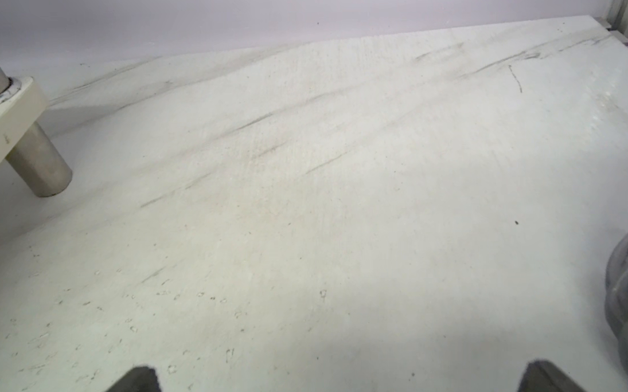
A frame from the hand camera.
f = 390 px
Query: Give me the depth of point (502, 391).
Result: Depth: 156 mm.
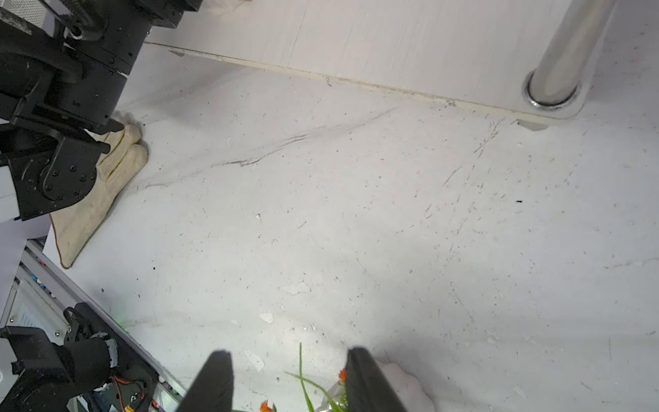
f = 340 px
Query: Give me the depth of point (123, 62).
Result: Depth: 239 mm.
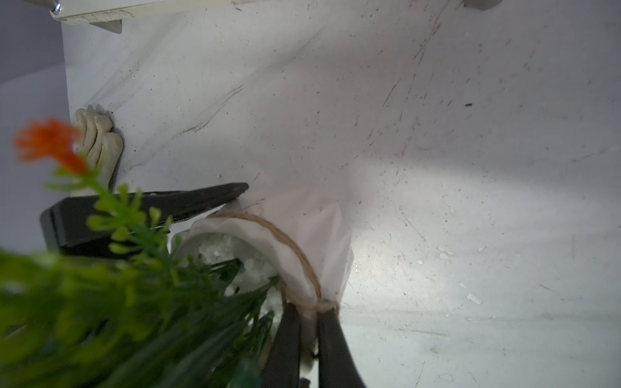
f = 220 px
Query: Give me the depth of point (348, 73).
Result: Depth: 191 mm.
